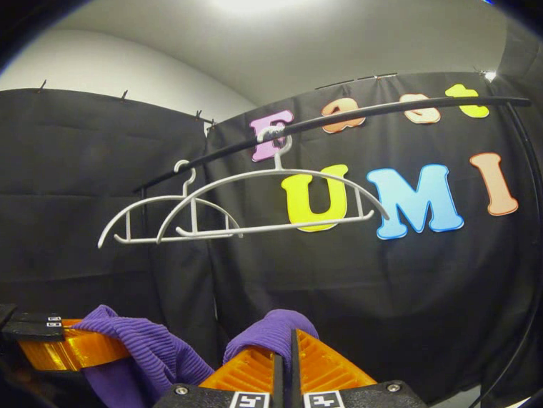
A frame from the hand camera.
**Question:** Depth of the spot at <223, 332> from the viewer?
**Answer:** 101.4 centimeters

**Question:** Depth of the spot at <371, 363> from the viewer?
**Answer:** 62.5 centimeters

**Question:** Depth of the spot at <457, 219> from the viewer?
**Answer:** 63.1 centimeters

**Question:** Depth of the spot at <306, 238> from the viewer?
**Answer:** 93.2 centimeters

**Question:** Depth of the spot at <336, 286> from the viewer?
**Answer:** 79.5 centimeters

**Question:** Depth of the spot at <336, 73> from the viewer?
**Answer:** 220.9 centimeters

